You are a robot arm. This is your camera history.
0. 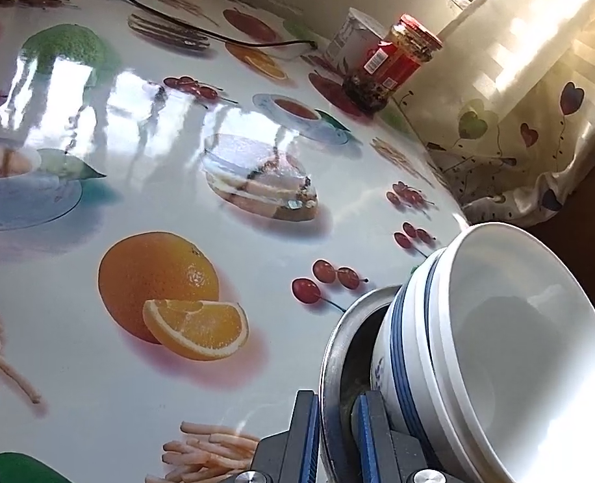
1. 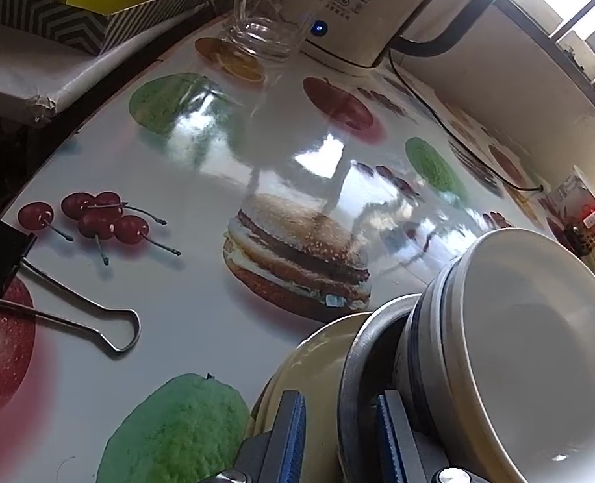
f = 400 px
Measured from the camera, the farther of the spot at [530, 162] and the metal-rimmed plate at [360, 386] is the spot at [530, 162].
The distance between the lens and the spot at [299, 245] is 238 mm.
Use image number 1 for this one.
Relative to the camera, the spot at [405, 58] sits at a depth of 635 mm.
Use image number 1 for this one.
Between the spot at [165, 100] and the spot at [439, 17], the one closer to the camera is the spot at [165, 100].
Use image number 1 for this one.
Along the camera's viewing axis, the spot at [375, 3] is 394 mm out.
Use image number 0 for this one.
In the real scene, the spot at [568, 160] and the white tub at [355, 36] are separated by 435 mm, point to point.
